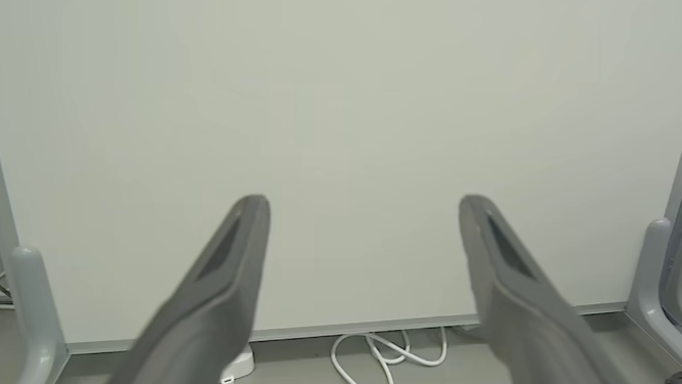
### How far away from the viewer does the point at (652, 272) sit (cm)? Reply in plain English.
Roughly 81.5 centimetres from the viewpoint.

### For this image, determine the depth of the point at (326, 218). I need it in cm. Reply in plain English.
Depth: 72.6 centimetres.

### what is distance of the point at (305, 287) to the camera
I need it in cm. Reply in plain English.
It's 77.0 centimetres away.

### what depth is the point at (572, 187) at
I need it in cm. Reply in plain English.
About 74.0 centimetres from the camera.

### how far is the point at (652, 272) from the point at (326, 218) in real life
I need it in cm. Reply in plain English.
roughly 56.8 centimetres

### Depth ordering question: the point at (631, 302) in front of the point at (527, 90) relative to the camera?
nope

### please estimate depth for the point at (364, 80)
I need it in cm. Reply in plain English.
Around 64.8 centimetres.

